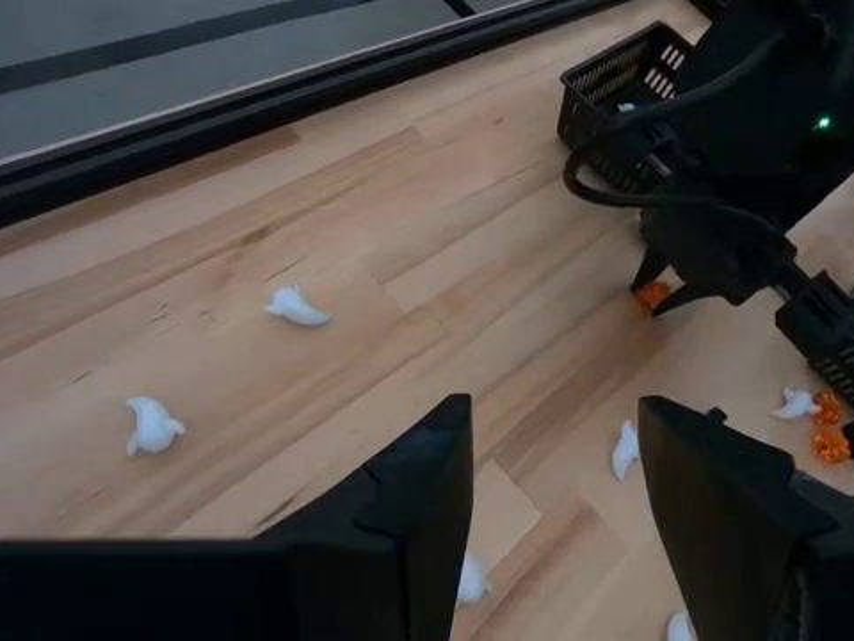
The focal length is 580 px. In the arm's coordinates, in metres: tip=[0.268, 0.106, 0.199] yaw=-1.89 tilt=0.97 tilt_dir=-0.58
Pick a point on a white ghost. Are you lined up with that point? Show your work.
White ghost: pixel (157, 428)
Going straight down, the gripper lands at: (389, 588)
Error right in the image ≈ -0.117 m
Error up in the image ≈ 0.061 m
Image right, in the arm's axes = (cos(yaw), sin(yaw)) = (cos(-1.89), sin(-1.89)) = (-0.314, -0.949)
Image up, in the arm's axes = (-sin(yaw), cos(yaw)) = (0.949, -0.314)
Move = error right × image right + error up × image up = -0.117 × (-0.314, -0.949) + 0.061 × (0.949, -0.314) = (0.095, 0.092) m
Goal = tip + move = (0.268, 0.106) + (0.095, 0.092) = (0.363, 0.198) m
Distance to move = √(0.095² + 0.092²) = 0.132 m
Lined up (within 0.02 m)? 0.132 ≥ 0.02, so no
